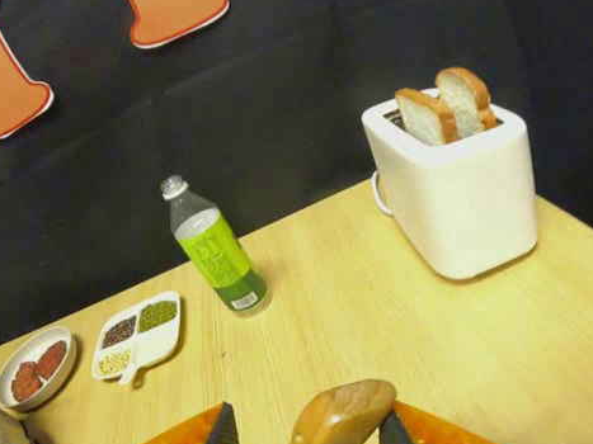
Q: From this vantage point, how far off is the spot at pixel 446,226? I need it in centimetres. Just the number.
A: 35.3
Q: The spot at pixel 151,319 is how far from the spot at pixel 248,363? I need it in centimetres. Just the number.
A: 21.2
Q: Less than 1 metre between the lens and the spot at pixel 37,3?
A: Yes
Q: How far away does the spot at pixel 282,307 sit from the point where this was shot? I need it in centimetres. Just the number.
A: 48.9
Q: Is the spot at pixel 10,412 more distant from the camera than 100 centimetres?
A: No
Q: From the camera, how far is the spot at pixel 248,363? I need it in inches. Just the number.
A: 16.6
